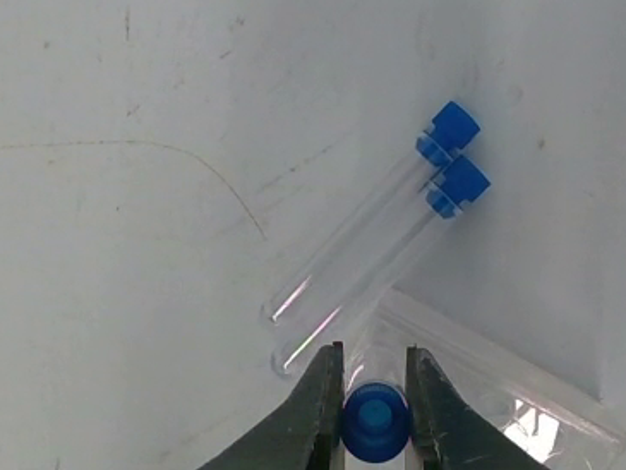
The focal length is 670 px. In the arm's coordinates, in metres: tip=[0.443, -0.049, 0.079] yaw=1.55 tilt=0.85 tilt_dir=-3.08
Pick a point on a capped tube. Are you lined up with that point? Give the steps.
Capped tube: pixel (374, 422)
Where the gripper would land, going straight down: (376, 361)
Error right in the picture ≈ 0.002 m
Error up in the picture ≈ -0.007 m
Picture right, in the arm's axes = (cos(yaw), sin(yaw)) = (cos(1.55), sin(1.55)) = (0.021, 1.000)
Picture up, in the arm's axes = (-sin(yaw), cos(yaw)) = (-1.000, 0.021)
Move = error right × picture right + error up × picture up = 0.002 × (0.021, 1.000) + (-0.007) × (-1.000, 0.021) = (0.007, 0.002) m
New position = tip + move = (0.443, -0.049) + (0.007, 0.002) = (0.450, -0.047) m
Length of the move = √(0.007² + 0.002²) = 0.007 m
Lined up (within 0.02 m)? 0.007 < 0.02, so yes
